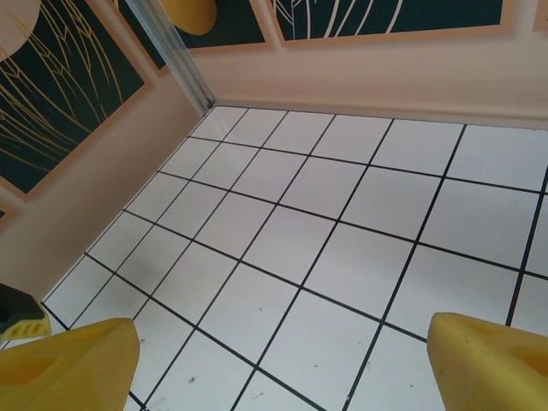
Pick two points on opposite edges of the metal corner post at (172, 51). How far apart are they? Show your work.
Physical span ≈ 5.4 cm
Edges: (163, 58), (184, 44)
Apparent span = √((184 - 163)² + (58 - 44)²) = 25 px
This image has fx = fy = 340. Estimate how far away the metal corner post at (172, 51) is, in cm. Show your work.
Depth = focal length × physical span / apparent span = 340 × 5.4 / 25 = 73.4 cm
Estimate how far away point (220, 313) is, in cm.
41.7
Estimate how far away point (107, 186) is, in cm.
67.3
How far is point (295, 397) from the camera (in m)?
0.328
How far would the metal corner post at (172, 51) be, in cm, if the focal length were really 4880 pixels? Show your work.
Depth = focal length × physical span / apparent span = 4880 × 5.4 / 25 = 1054.1 cm
